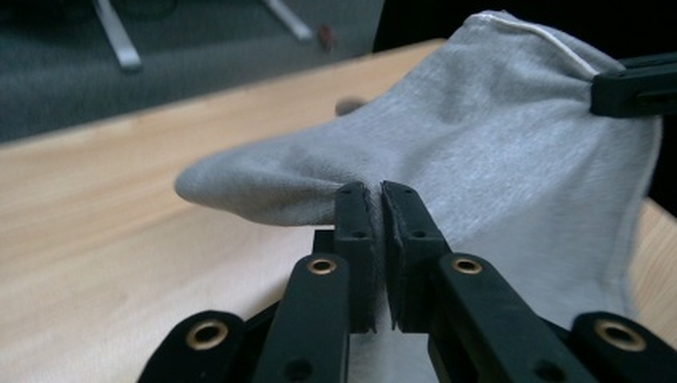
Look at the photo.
Query: The grey cloth at pixel x=481, y=152 — depth?
(a) 33 mm
(b) 151 mm
(c) 70 mm
(d) 15 mm
Result: b
Query: Is the spot at x=395, y=72 more than 330 mm from where the picture was taken?
(a) No
(b) Yes
Result: b
Query: Who's farther from the camera here, the spot at x=178, y=246 or the spot at x=83, y=331?
(a) the spot at x=83, y=331
(b) the spot at x=178, y=246
Result: b
Query: Relative to the spot at x=190, y=305, how far back does the spot at x=221, y=232 sit?
(a) 55 mm
(b) 38 mm
(c) 81 mm
Result: b
